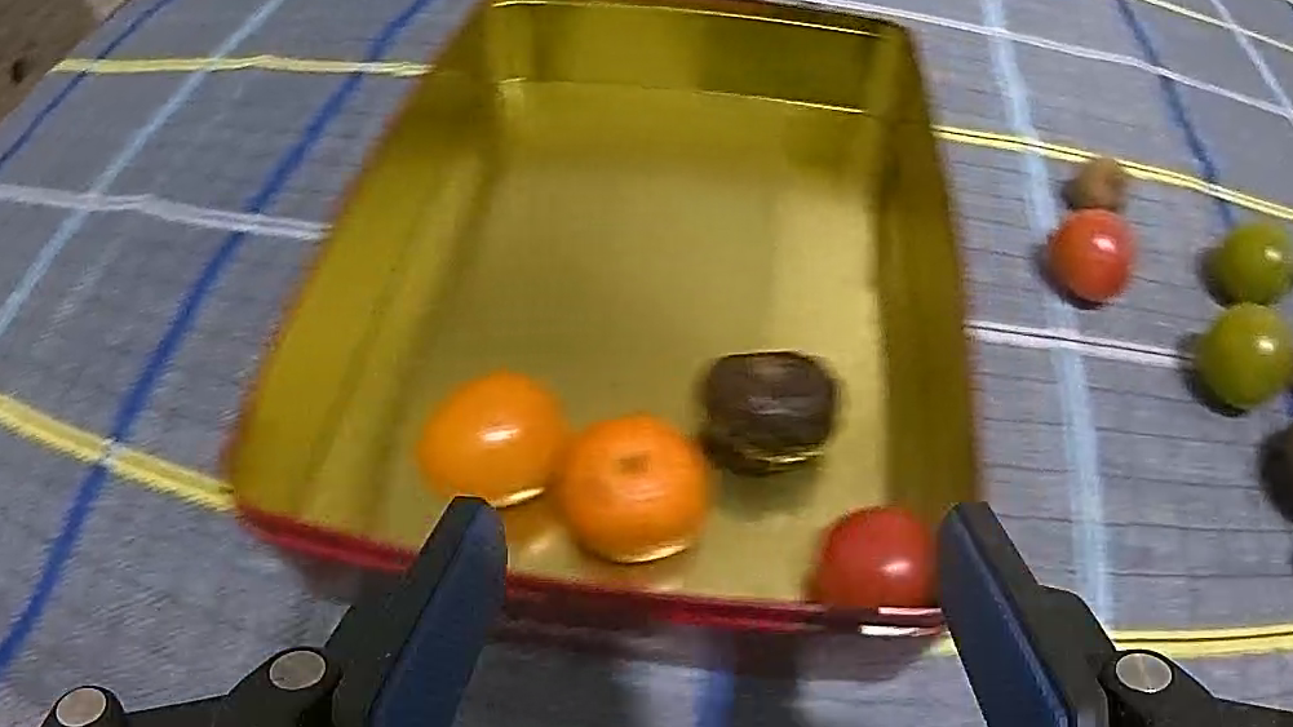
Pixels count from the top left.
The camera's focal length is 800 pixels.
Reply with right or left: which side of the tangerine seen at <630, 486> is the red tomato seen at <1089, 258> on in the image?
right
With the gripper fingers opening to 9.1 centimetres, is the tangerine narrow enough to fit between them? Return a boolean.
true
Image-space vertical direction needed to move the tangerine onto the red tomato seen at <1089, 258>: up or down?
up
